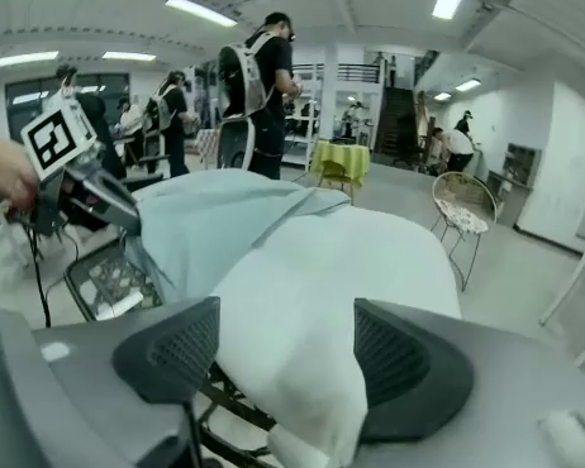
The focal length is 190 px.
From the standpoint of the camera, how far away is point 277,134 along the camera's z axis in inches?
47.60

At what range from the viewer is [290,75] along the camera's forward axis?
3.233 feet

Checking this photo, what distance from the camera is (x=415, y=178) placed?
328.5 centimetres

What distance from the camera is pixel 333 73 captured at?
2882mm

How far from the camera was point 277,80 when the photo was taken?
993 mm

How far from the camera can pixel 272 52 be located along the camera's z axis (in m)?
0.88
